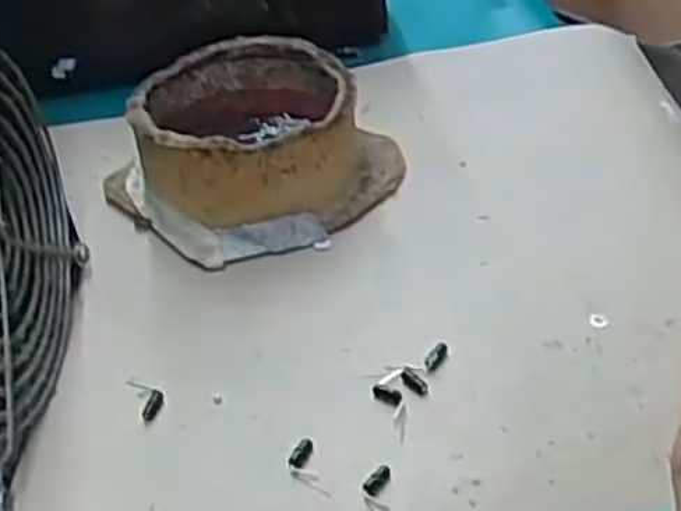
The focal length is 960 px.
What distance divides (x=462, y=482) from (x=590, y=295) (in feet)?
0.28

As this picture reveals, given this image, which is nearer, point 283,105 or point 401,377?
point 401,377

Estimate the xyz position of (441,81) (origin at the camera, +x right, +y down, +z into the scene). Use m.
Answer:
(0.044, -0.076, 0.420)

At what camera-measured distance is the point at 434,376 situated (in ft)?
0.97

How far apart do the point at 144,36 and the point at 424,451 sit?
250 millimetres

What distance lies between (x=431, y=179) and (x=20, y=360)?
0.17m

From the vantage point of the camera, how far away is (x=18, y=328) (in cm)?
28.4

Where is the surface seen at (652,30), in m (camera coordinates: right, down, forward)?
(0.487, -0.352, 1.492)

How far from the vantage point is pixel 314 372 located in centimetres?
30.2

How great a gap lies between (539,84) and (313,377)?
18.7 cm

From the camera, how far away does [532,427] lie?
277 mm

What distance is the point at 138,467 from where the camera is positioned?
0.28m

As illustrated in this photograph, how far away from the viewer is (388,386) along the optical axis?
11.54 inches

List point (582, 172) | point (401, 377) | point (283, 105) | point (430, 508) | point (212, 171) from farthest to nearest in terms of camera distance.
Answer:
point (283, 105) → point (582, 172) → point (212, 171) → point (401, 377) → point (430, 508)

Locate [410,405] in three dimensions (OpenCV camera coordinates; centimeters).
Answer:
(2.1, 4.5, 28.8)

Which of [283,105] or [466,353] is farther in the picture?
[283,105]

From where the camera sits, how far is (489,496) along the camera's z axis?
261 millimetres

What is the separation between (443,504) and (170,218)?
0.16 meters

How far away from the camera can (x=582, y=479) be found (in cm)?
26.2

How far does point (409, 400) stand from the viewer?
11.38 inches

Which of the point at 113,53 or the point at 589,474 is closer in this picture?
the point at 589,474

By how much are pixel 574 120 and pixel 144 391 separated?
8.26 inches

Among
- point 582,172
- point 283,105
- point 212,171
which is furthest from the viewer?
point 283,105
